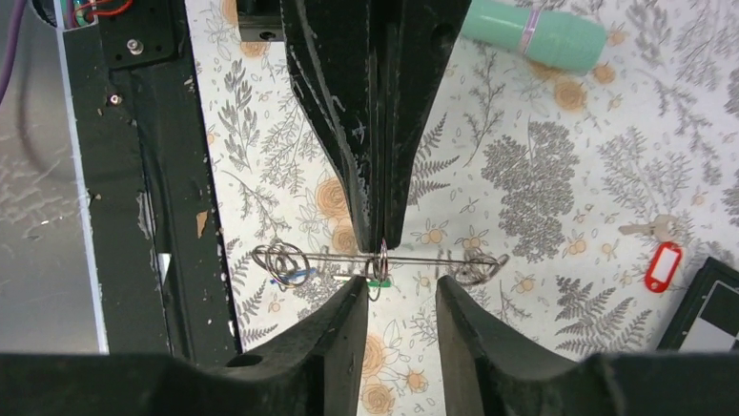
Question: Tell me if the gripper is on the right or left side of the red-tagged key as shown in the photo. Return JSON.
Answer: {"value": "left"}

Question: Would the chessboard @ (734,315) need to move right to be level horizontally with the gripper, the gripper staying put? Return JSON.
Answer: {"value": false}

